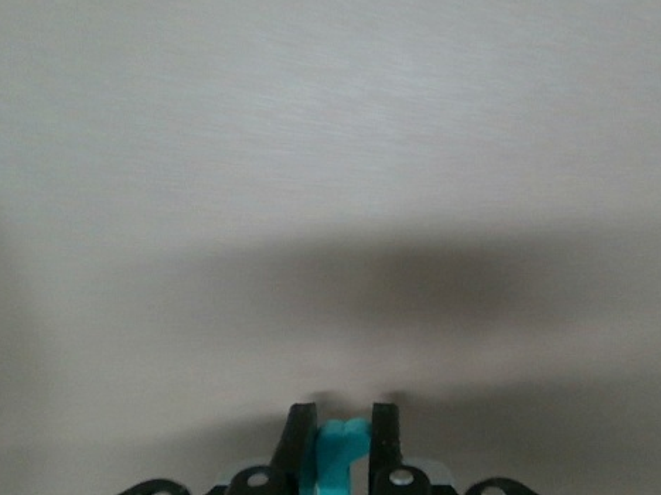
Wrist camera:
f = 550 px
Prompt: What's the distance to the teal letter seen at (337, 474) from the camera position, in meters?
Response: 0.149 m

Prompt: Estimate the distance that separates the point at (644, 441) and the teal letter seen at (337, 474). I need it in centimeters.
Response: 9.6 cm

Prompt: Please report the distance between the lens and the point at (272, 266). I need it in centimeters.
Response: 17.2 cm

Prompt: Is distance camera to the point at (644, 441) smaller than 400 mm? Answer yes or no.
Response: yes

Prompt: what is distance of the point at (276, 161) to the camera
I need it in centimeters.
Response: 16.9 cm

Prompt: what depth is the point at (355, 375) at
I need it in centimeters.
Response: 17.3 cm

